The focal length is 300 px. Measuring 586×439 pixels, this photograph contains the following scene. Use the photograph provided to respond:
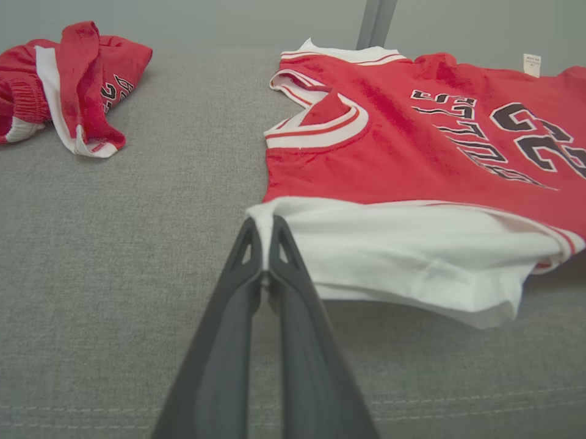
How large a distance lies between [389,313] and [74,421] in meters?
0.161

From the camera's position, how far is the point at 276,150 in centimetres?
22.4

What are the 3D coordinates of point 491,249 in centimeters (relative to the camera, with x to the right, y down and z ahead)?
(8.5, 1.3, 13.8)

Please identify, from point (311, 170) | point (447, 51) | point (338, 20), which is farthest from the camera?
point (447, 51)

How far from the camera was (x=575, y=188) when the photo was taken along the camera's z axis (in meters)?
0.235

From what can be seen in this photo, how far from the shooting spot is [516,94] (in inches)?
13.25

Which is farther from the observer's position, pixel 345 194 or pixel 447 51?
pixel 447 51

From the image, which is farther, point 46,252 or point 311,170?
point 311,170

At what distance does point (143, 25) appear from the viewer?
62.8 centimetres

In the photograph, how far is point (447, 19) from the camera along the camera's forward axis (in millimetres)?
736

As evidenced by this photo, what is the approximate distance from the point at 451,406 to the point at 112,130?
0.890 feet

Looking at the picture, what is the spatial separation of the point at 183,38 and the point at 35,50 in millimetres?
487

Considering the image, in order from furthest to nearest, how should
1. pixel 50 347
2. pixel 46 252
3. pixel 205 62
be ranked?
1. pixel 205 62
2. pixel 46 252
3. pixel 50 347

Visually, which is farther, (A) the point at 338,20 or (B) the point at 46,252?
(A) the point at 338,20

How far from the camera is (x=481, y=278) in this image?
0.137 m

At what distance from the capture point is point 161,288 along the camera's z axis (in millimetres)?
157

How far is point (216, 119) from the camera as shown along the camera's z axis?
0.255 m

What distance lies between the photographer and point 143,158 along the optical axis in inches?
8.33

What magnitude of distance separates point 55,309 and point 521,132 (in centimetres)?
38.1

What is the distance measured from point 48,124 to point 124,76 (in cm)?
8.2

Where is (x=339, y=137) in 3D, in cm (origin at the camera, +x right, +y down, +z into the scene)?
(3.6, -6.5, 23.9)

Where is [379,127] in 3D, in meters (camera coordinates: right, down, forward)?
(0.072, -0.077, 0.257)

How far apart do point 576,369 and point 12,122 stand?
0.395 meters
